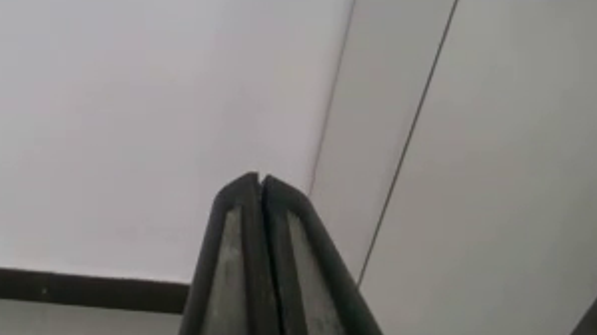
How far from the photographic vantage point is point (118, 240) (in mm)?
900

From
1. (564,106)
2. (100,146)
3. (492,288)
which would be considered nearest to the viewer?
(564,106)

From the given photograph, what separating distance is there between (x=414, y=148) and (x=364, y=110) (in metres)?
0.125

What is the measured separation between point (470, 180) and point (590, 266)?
17.4 centimetres

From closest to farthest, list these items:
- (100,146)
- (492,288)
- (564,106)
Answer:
(564,106) < (492,288) < (100,146)

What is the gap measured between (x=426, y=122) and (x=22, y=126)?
510 millimetres

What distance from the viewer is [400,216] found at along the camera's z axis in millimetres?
578

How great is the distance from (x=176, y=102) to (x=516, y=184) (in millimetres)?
403

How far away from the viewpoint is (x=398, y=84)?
0.556m

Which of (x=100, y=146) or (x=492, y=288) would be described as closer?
(x=492, y=288)

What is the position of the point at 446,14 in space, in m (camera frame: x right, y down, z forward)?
(0.098, -0.103, 0.471)

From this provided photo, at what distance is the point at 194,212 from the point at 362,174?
322 millimetres

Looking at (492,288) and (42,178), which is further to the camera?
(42,178)

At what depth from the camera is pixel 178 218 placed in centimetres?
88.9

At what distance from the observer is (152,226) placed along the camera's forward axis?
892 millimetres

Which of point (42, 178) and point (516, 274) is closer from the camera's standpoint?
point (516, 274)

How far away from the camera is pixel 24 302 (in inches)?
36.66

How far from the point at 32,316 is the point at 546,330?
27.23 inches

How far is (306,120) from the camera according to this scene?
81.8cm

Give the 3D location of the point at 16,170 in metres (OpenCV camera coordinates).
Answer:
(-0.371, 0.002, 0.812)

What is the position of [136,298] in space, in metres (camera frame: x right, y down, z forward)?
(-0.249, 0.199, 0.956)

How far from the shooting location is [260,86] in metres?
0.784

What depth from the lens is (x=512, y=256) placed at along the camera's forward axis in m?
0.623
